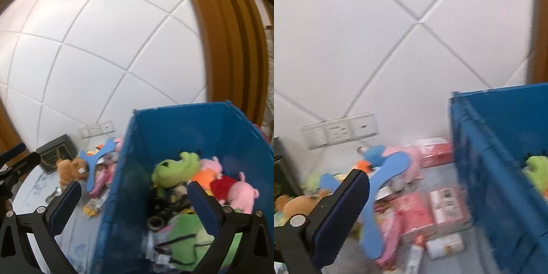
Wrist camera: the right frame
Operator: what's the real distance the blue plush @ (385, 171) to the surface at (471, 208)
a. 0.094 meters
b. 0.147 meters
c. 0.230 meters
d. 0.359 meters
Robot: c
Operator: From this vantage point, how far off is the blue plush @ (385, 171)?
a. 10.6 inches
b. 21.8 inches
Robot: b
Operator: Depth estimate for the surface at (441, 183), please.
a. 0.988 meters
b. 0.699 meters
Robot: b
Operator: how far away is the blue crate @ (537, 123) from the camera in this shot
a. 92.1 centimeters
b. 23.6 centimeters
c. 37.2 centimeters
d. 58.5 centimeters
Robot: d
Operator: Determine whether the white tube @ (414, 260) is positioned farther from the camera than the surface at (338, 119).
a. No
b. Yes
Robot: a
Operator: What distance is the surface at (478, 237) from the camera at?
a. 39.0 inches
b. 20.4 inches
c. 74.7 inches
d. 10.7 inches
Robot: b
